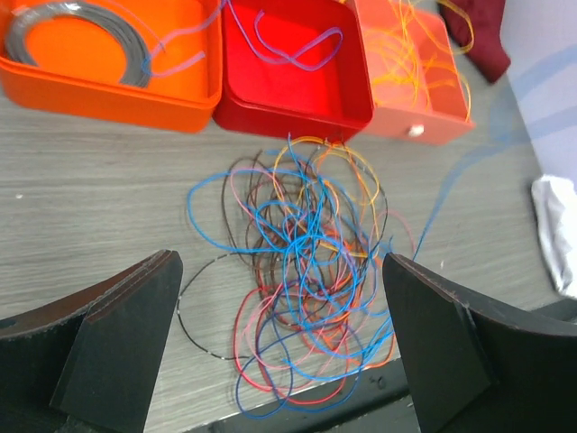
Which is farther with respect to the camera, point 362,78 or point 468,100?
point 468,100

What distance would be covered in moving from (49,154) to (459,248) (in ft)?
1.69

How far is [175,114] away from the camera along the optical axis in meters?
0.34

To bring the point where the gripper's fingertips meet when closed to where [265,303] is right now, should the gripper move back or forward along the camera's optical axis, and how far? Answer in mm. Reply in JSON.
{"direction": "forward", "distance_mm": 211}

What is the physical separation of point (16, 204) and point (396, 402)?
0.42m

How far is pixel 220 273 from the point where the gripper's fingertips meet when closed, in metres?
0.21

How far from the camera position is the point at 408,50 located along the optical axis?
1.952 ft

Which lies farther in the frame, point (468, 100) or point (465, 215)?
point (468, 100)

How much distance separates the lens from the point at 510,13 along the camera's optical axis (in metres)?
0.77

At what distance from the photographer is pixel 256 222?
376 millimetres

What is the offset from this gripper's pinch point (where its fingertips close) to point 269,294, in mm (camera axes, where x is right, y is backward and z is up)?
(-17, -215, -60)

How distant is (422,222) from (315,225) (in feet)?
0.60

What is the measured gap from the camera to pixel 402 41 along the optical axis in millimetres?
589

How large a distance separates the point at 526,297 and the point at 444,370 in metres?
0.58

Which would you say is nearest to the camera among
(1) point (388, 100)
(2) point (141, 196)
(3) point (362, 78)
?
(2) point (141, 196)

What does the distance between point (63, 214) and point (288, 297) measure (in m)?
0.22

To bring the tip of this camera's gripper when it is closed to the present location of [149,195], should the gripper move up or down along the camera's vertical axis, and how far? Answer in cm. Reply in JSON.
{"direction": "up", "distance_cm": 4.0}

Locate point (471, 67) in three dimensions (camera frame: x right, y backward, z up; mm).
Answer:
(350, -676, 291)

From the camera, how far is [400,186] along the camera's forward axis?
49.7cm

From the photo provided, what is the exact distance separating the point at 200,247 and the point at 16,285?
0.15m

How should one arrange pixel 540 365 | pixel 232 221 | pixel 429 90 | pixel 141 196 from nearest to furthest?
pixel 540 365 → pixel 141 196 → pixel 232 221 → pixel 429 90

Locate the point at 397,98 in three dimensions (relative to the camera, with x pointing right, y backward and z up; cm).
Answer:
(16.7, -54.7, 18.5)

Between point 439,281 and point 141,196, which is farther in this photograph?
point 141,196

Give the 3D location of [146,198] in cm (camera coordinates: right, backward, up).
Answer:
(-13.7, -33.7, 1.9)

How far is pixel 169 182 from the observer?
13.86 inches

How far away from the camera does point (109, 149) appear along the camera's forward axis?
0.33m

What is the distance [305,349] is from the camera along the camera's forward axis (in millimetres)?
367
